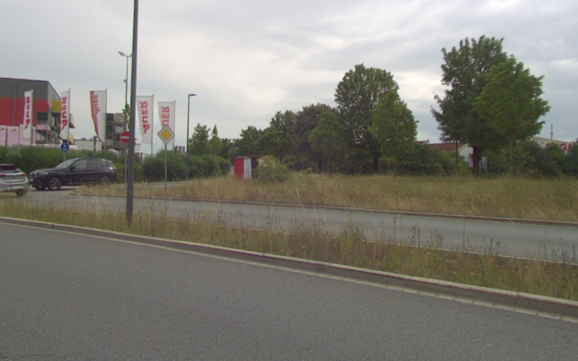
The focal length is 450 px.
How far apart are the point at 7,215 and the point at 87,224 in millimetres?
3707

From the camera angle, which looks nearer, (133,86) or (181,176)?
(133,86)

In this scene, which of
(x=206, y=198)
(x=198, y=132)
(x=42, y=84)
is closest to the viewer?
(x=206, y=198)

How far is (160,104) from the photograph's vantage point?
40.0 meters

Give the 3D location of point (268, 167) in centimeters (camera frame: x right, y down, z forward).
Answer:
(-118, -72, 2593)

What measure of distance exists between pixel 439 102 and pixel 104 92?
27835mm

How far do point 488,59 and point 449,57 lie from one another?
2.90m

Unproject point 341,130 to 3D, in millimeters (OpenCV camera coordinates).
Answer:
(5416, -5216, 48770)

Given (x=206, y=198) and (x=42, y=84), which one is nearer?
(x=206, y=198)

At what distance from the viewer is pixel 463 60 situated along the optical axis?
38.9 meters

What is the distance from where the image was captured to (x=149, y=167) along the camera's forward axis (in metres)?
33.9

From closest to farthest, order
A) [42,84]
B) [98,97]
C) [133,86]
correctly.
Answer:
1. [133,86]
2. [98,97]
3. [42,84]

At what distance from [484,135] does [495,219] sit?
28.0 m

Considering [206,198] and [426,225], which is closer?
[426,225]

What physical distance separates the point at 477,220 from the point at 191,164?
3151 cm

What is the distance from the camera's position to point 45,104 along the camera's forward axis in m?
52.9

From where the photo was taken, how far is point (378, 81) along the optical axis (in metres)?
53.4

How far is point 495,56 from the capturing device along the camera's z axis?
3721cm

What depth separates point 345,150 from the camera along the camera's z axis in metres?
54.4

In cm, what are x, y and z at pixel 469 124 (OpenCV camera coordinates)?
(1362, -419, 3626)

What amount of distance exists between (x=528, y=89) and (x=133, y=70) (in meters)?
24.5

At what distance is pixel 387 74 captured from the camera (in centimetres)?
5412

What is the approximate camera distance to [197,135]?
43894 mm
